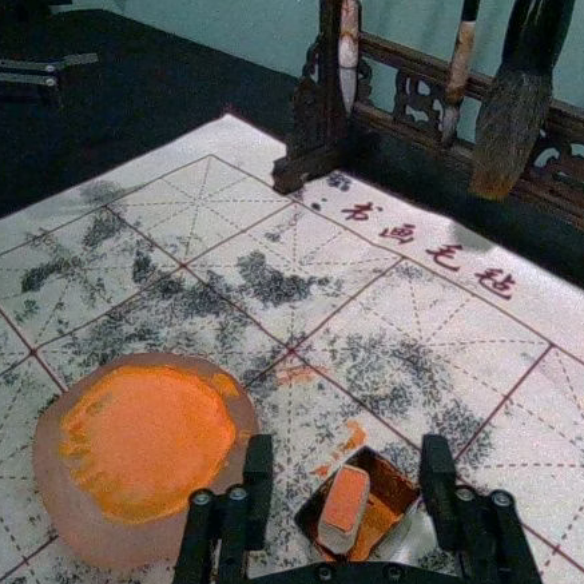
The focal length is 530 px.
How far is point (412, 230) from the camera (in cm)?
35.3
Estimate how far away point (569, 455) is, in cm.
23.5
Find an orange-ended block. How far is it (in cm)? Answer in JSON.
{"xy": [345, 501], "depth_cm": 14.7}
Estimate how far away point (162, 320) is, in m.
0.303
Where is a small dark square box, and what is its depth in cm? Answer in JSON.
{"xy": [389, 488], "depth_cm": 19.3}
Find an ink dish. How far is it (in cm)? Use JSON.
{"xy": [154, 439], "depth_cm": 22.7}
